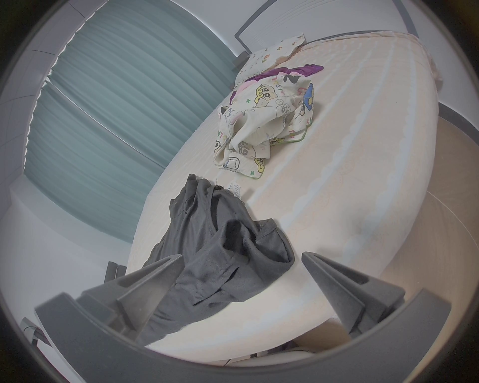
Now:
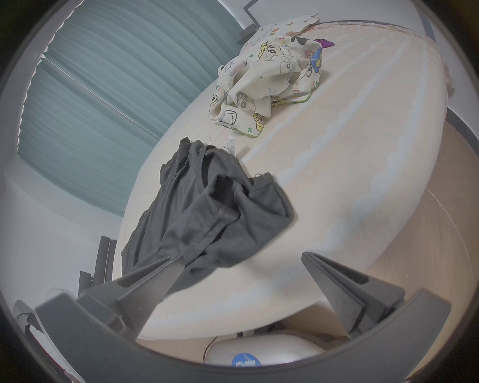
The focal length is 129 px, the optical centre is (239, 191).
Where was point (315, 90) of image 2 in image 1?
[310, 127]
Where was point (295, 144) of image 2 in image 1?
[293, 189]
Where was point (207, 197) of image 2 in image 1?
[220, 248]
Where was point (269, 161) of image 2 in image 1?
[271, 205]
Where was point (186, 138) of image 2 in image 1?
[193, 175]
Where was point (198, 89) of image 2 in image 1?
[198, 118]
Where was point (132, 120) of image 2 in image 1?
[137, 149]
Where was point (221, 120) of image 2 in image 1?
[225, 165]
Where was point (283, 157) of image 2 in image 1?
[283, 201]
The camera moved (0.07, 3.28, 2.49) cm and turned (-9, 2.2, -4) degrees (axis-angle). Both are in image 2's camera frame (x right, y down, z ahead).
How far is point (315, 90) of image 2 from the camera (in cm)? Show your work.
Same point in image 1: (310, 127)
Lens distortion: too large to triangulate
Depth ~ 16.9 cm
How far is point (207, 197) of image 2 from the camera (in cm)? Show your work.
Same point in image 1: (220, 248)
Lens distortion: small
With the camera's turn undone = (220, 248) rotated by (9, -2.2, 4) degrees = (213, 224)
Shift in y = 224 - 197 = 27 px
Pixels from centre = 224 - 191 = 33 px
Depth = (focal length * move down - pixels from centre * move ahead) / shift = (129 * 3.28 - 33 * 2.49) / 27 = (423.12 - 82.17) / 27 = 340.95 / 27 = 12.6 cm
